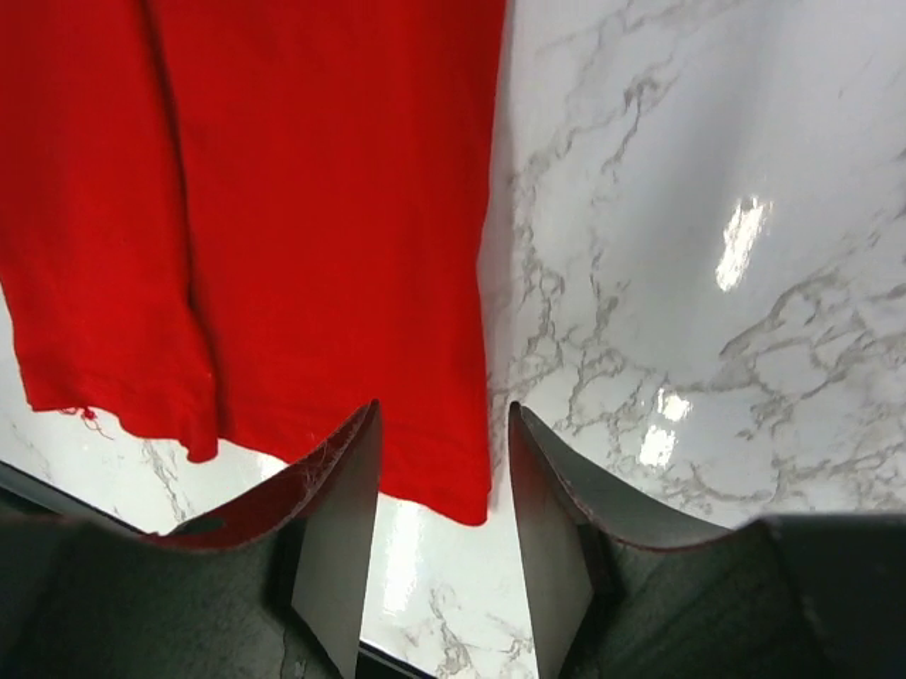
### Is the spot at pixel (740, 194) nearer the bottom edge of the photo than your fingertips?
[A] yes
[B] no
[B] no

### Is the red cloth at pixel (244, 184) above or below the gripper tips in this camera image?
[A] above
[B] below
[A] above

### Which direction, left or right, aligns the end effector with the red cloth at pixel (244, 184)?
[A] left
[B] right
[A] left

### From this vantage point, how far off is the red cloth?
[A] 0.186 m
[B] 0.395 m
[A] 0.186 m

